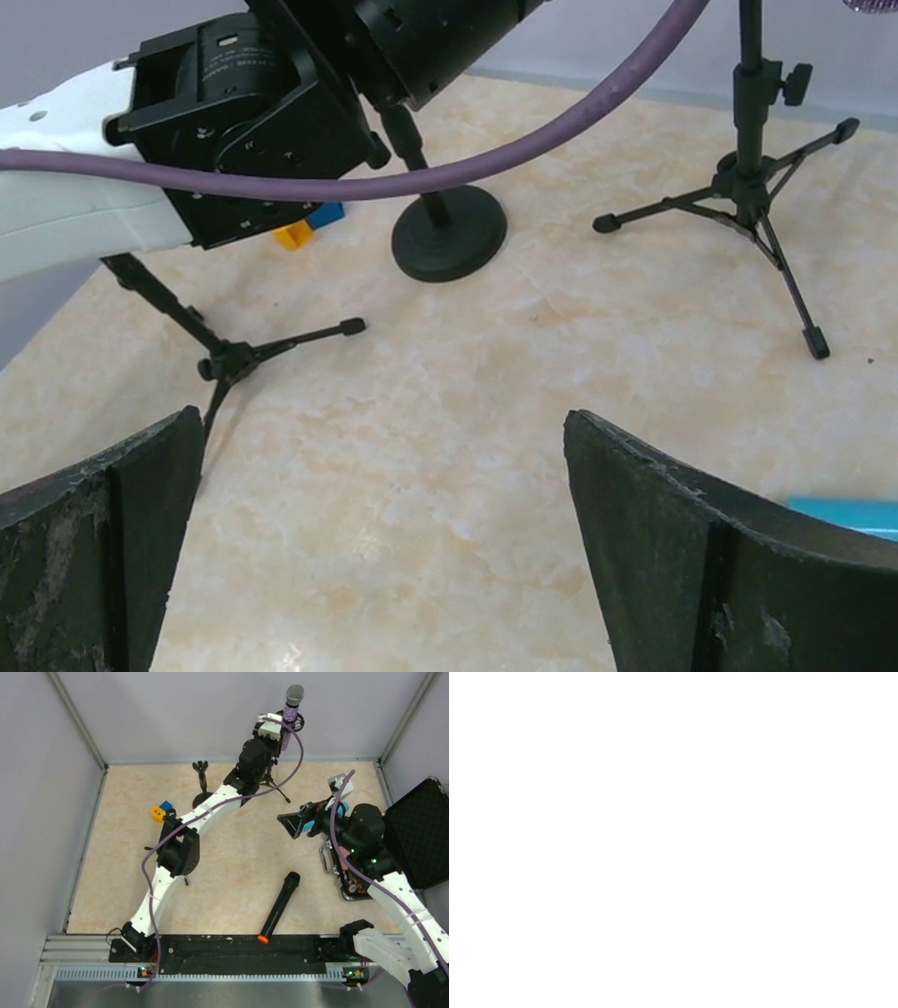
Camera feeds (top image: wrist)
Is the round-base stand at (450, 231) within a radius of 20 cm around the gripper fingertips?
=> No.
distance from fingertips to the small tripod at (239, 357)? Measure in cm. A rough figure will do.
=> 42 cm.
